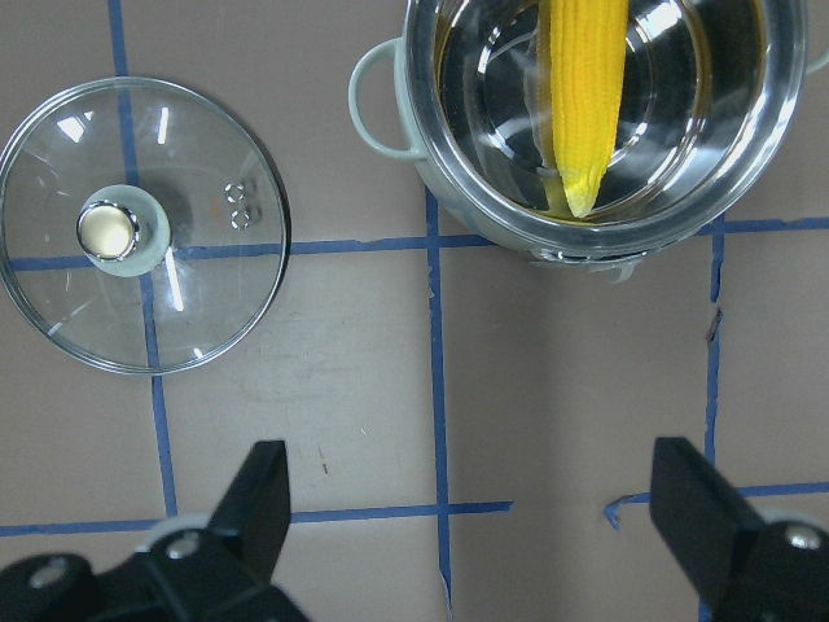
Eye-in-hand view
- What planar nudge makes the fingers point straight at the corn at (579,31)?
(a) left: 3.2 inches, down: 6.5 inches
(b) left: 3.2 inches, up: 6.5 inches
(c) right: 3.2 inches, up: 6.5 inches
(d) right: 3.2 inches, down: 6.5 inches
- c
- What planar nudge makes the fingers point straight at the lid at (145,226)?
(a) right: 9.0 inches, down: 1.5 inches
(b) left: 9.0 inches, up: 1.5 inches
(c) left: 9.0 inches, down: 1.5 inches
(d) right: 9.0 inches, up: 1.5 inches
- b
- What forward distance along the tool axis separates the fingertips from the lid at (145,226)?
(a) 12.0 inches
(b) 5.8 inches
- a
